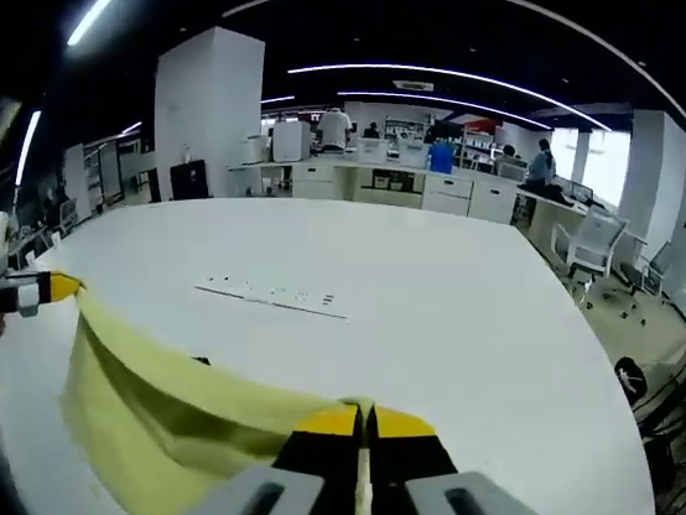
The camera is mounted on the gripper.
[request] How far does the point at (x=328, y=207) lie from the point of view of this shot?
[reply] 86.7 centimeters.
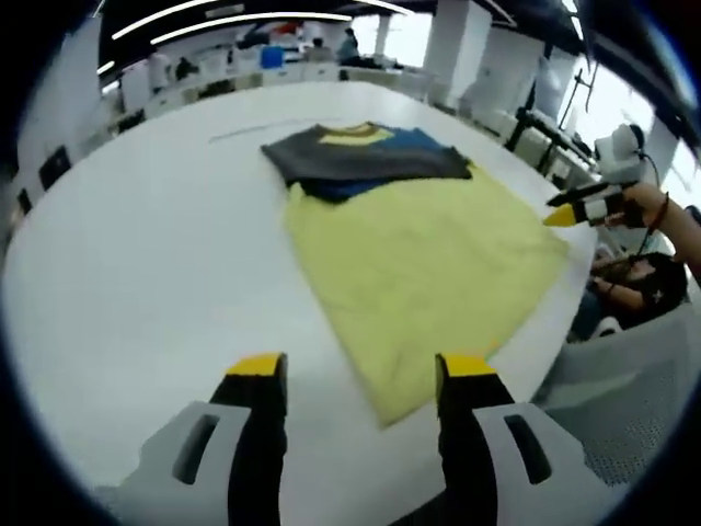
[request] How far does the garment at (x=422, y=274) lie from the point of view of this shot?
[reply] 19.6 centimeters.
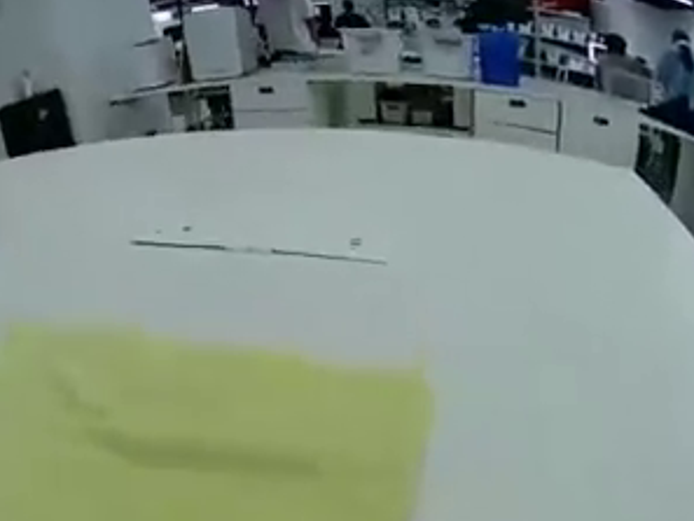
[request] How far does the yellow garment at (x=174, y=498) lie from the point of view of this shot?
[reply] 22.8 centimeters.
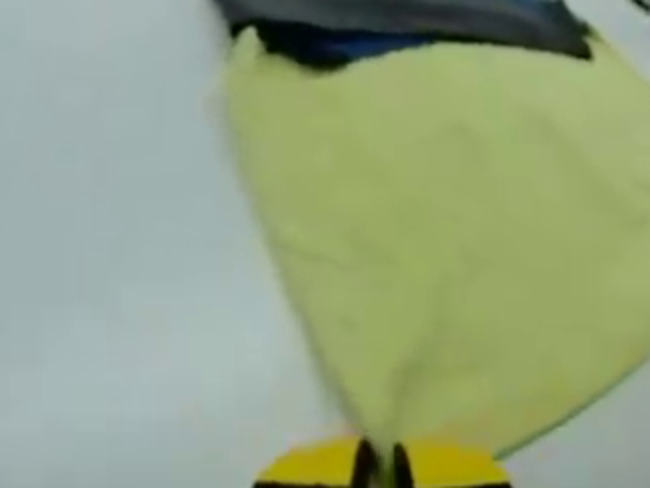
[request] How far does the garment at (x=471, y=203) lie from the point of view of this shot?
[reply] 17.6 centimeters.
